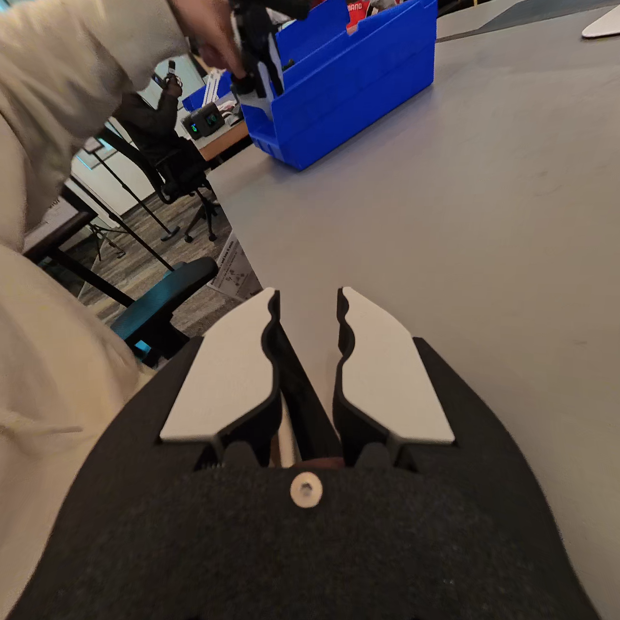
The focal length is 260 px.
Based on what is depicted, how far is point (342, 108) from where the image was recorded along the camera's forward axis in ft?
1.282

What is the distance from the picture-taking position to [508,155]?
24.4 centimetres

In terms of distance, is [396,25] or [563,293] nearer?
[563,293]

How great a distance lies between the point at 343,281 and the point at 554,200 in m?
0.165

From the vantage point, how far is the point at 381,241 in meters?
0.244

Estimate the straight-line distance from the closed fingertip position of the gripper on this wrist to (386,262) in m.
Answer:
0.110

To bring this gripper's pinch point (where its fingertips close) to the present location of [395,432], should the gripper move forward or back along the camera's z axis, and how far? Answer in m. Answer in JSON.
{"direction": "back", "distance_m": 0.080}

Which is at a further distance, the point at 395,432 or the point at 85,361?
the point at 85,361

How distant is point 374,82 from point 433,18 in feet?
0.360

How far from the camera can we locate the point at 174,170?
1999 millimetres

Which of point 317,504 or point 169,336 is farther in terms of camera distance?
point 169,336

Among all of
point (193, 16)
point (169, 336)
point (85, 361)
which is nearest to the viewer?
point (85, 361)

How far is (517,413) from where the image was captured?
126 millimetres

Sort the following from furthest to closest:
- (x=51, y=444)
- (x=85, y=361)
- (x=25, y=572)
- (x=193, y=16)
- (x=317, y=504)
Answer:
1. (x=193, y=16)
2. (x=85, y=361)
3. (x=51, y=444)
4. (x=25, y=572)
5. (x=317, y=504)

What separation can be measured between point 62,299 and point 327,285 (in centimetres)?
26.2

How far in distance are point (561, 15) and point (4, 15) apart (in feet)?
2.368

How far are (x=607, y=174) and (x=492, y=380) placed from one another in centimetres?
18.5

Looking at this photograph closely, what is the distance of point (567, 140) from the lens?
0.736 ft

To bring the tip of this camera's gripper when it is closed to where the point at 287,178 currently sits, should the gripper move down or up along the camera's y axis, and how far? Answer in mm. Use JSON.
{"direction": "up", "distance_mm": 211}

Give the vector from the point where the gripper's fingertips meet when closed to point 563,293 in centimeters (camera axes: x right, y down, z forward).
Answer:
(14.7, 0.0, 0.7)

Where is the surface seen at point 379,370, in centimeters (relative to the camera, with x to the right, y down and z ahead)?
(2.2, 1.9, 8.0)

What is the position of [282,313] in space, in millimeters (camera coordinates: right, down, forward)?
(-25, 3, 239)

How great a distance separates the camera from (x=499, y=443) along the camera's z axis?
2.41 inches

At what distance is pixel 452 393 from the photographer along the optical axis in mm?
73

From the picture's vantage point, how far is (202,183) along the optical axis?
7.279ft

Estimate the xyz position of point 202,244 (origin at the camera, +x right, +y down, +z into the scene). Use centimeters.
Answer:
(-96.9, -59.5, 235.4)

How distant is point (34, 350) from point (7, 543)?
131mm
